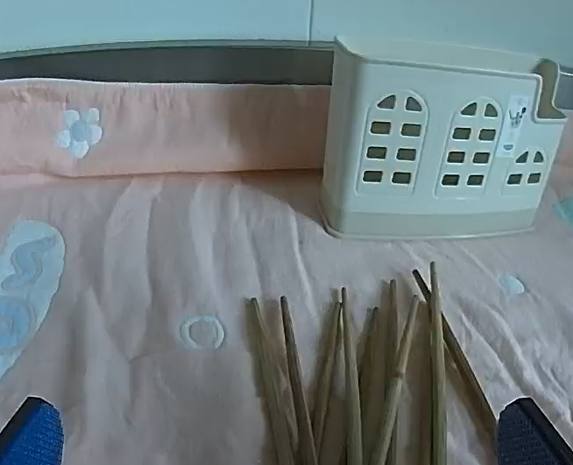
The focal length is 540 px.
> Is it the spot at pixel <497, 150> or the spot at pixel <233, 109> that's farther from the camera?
spot at pixel <233, 109>
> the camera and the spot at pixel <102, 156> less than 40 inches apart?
Yes
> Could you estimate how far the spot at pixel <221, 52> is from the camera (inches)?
18.0
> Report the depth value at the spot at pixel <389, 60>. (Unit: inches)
13.4
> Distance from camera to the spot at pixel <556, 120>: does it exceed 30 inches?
No
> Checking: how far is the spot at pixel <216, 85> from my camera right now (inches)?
18.0
